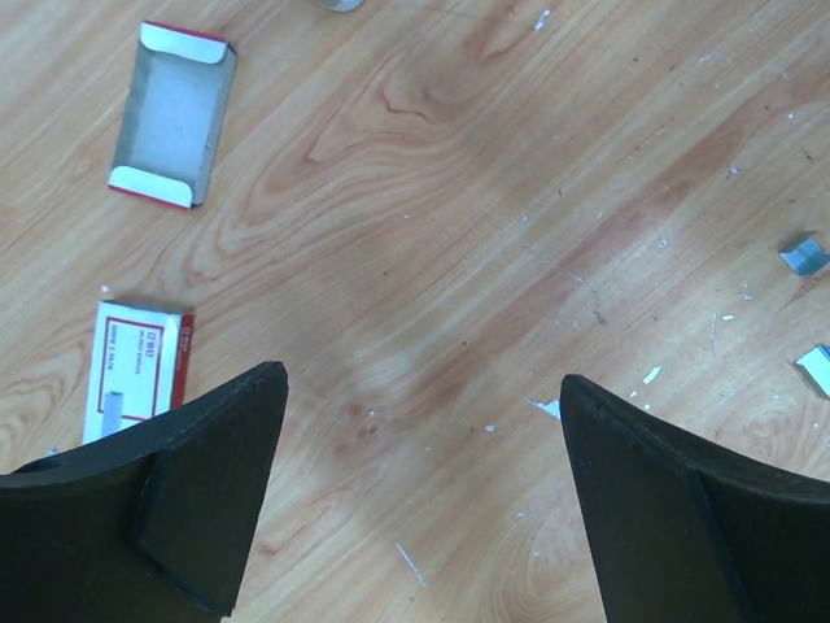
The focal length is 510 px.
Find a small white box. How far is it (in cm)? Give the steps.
Pixel: (139, 344)
Edges: (91, 371), (185, 382)
Size in pixels = √((185 − 91)² + (382 − 371)²) = 95 px
Real size ≈ 4.0 cm
Distance from the camera = focal length × real size / size in pixels = 510 × 4.0 / 95 = 21.5 cm
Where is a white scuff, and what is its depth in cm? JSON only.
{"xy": [546, 408], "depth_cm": 21.4}
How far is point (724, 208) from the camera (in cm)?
20.3
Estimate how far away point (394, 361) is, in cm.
21.9
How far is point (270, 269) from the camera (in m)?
0.22
